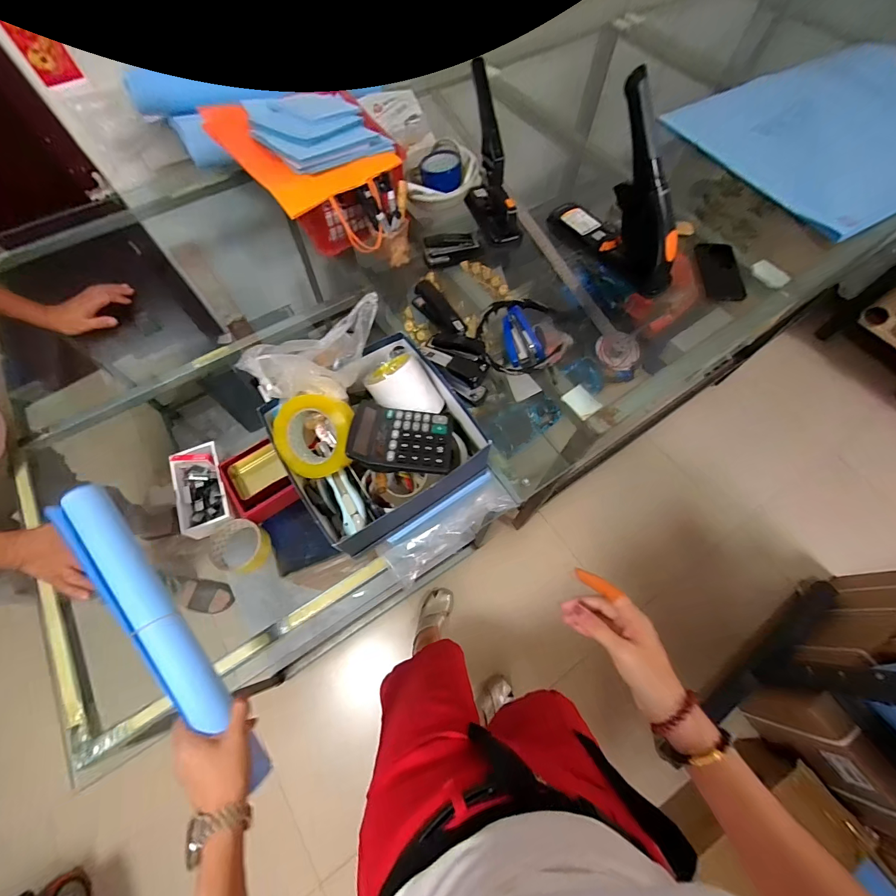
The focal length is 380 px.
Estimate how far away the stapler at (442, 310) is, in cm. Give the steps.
Edges: (417, 282), (464, 335)
Real size across the view: about 14.0 cm
Apparent size = sqrt((464 - 417)^2 + (335 - 282)^2) = 71 px
Depth = focal length * real size / apparent size = 380 * 14.0 / 71 = 74.9 cm
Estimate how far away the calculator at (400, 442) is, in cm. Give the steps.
Edges: (348, 431), (453, 450)
Real size across the view: about 15.5 cm
Apparent size = sqrt((453 - 348)^2 + (450 - 431)^2) = 107 px
Depth = focal length * real size / apparent size = 380 * 15.5 / 107 = 55.0 cm
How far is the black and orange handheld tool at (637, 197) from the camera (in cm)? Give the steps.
Edges: (641, 65), (642, 296)
Real size across the view: about 46.4 cm
Apparent size = sqrt((642 - 641)^2 + (296 - 65)^2) = 231 px
Depth = focal length * real size / apparent size = 380 * 46.4 / 231 = 76.3 cm
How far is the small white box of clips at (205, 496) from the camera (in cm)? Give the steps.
Edges: (188, 448), (209, 535)
Real size across the view: about 15.8 cm
Apparent size = sqrt((209 - 188)^2 + (535 - 448)^2) = 89 px
Depth = focal length * real size / apparent size = 380 * 15.8 / 89 = 67.5 cm
